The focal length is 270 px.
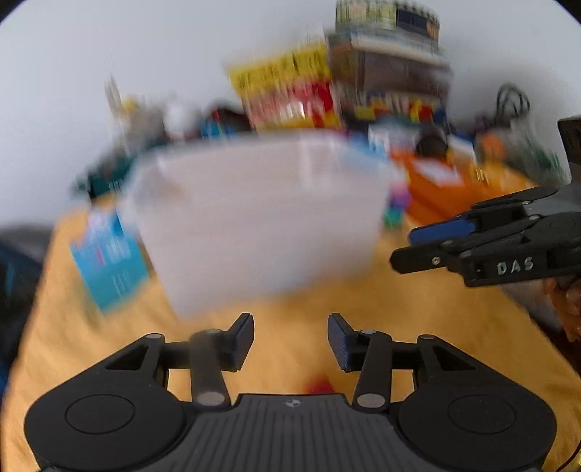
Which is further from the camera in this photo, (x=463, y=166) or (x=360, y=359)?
(x=463, y=166)

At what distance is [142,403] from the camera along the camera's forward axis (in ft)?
0.17

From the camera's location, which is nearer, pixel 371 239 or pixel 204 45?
pixel 371 239

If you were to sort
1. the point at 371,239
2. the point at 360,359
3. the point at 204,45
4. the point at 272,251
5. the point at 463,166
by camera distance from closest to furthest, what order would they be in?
the point at 360,359, the point at 272,251, the point at 371,239, the point at 463,166, the point at 204,45

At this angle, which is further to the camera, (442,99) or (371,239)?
(442,99)

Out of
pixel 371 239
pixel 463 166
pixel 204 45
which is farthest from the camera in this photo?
pixel 204 45

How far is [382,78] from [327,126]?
0.18 meters

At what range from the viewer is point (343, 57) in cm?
46.7

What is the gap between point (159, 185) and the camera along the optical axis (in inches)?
11.75

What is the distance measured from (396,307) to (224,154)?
0.28 metres

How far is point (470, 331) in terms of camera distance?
0.25 meters

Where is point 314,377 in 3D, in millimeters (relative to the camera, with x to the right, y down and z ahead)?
(21, 104, 220)

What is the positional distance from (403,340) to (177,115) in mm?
596

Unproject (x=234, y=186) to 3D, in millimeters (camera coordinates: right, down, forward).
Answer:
(-74, -96, 352)

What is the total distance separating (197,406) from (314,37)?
731 mm

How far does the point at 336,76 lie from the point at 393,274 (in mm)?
485

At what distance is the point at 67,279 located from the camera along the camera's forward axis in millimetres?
281

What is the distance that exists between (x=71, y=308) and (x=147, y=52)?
597 mm

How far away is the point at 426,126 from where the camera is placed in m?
0.52

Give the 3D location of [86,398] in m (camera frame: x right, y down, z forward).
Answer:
(-0.052, 0.036, 0.047)

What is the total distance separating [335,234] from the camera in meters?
0.26

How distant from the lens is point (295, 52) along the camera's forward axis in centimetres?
51.9

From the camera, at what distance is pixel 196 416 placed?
5.3cm
